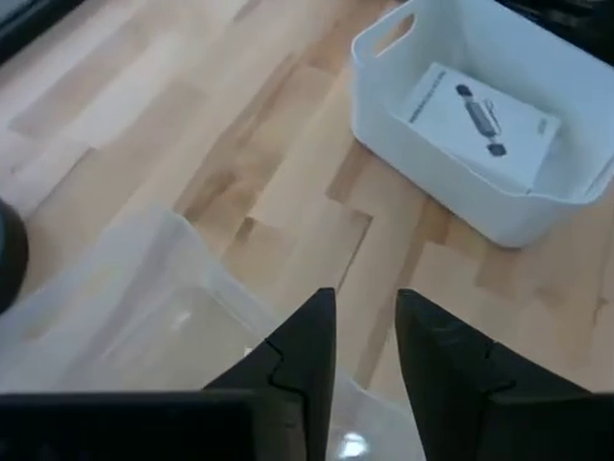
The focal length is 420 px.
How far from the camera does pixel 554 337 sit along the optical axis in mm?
280

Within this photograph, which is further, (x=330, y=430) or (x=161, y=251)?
(x=161, y=251)

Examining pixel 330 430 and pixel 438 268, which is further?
pixel 438 268

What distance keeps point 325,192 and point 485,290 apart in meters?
0.142

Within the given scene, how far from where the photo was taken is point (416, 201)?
33.0 cm

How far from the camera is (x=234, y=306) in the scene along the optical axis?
28.7 centimetres

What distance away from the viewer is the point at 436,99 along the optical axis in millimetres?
339

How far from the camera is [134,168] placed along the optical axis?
33.9 centimetres

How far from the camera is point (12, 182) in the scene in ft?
1.082

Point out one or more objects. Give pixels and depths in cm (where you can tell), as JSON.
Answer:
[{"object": "flat white printed packet", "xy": [480, 122], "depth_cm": 32.8}, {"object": "clear plastic bin", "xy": [149, 322]}]

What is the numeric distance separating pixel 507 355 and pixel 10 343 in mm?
307

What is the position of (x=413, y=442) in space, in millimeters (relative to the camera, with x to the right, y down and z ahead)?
(66, 130, 248)

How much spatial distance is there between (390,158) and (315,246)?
0.323 feet

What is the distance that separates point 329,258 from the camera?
30.5 cm

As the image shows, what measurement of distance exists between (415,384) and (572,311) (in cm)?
26.4

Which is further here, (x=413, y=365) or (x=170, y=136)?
(x=170, y=136)

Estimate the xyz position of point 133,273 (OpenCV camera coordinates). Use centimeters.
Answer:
(-12.1, 3.0, 29.7)

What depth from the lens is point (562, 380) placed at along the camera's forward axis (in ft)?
0.192
